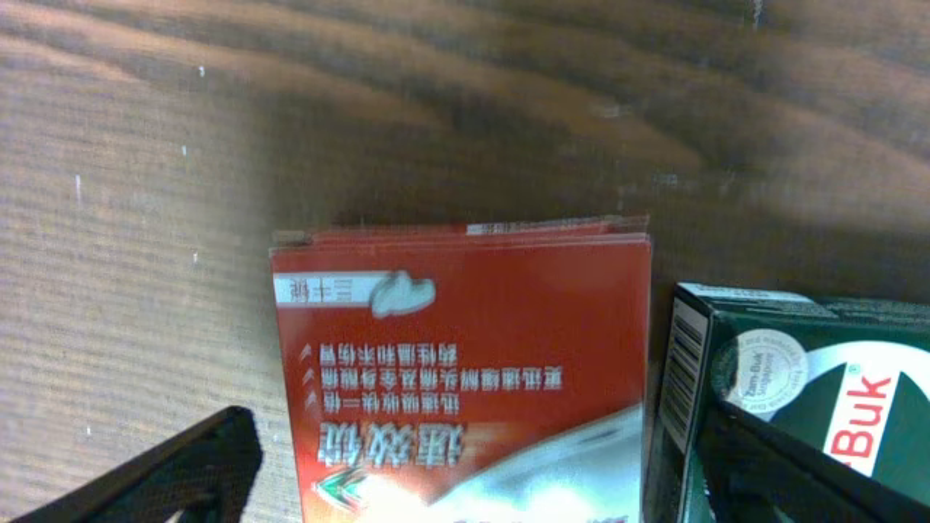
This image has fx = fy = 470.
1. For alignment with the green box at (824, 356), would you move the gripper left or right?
Right.
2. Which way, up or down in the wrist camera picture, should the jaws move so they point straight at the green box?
Up.
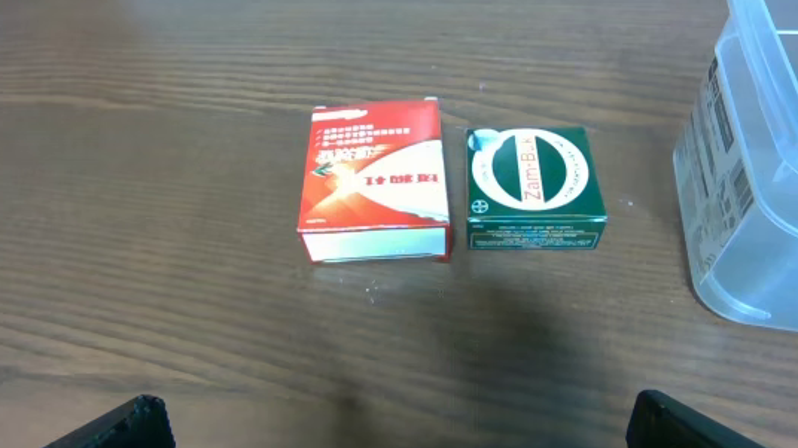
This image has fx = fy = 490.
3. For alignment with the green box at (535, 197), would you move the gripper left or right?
Right.
